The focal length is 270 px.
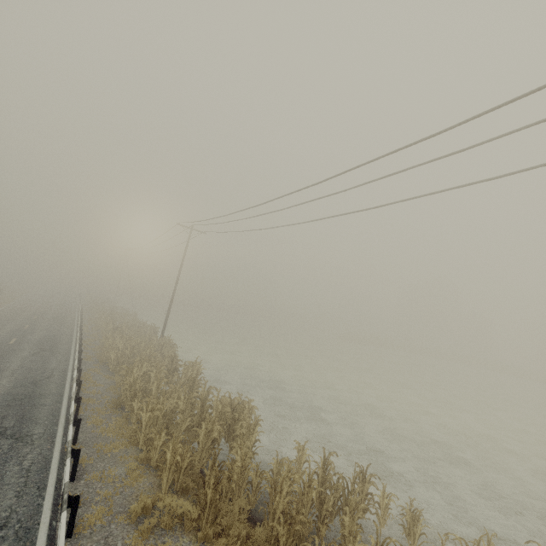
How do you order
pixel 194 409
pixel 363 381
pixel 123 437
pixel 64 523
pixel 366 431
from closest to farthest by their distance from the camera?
1. pixel 64 523
2. pixel 123 437
3. pixel 194 409
4. pixel 366 431
5. pixel 363 381

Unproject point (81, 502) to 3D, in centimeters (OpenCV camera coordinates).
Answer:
(-520, 622, 741)

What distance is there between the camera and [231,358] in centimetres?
2836

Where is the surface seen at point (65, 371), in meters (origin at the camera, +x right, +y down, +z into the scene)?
(-12.13, 5.76, 15.95)

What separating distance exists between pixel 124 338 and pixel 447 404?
92.3 feet

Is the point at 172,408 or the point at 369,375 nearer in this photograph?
the point at 172,408

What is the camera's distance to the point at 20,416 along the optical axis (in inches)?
415

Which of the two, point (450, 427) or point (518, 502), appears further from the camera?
point (450, 427)

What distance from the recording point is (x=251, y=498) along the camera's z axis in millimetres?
8484

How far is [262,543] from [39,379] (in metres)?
14.0

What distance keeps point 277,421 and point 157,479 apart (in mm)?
7722

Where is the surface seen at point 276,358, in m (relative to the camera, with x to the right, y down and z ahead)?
(0.46, 10.27, 32.69)

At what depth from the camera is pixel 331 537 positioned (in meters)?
7.92

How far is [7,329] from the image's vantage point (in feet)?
74.2

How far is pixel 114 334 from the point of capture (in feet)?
74.5

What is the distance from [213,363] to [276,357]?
10.9 meters

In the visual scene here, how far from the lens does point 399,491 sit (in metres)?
10.7

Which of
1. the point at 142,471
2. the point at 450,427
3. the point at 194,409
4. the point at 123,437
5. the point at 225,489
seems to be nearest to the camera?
the point at 225,489

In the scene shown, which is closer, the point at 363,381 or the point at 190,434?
the point at 190,434
